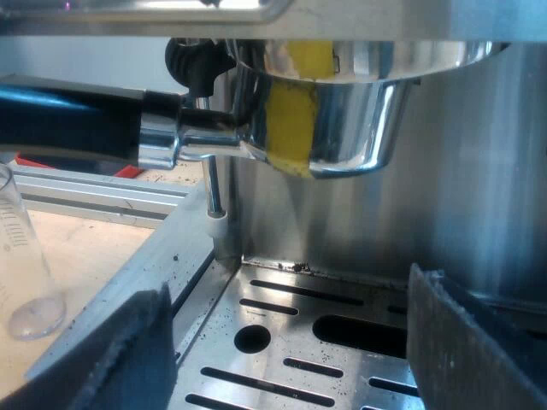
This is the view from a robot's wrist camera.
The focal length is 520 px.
### I need the depth offset of the spot at x=145, y=259 relative to the drip tray @ x=282, y=342, please. I need it in inches.
Just about 2.9 inches.

### Work out which of the steam wand @ x=214, y=191 and the handle @ x=68, y=119 is closer to the camera.
The handle is closer to the camera.

### What depth would a depth sensor at the camera report for the spot at x=158, y=341 in inches?
Around 3.8 inches.

### Depth of the spot at x=49, y=231 from the viewer in inches?
Maybe 18.4 inches.

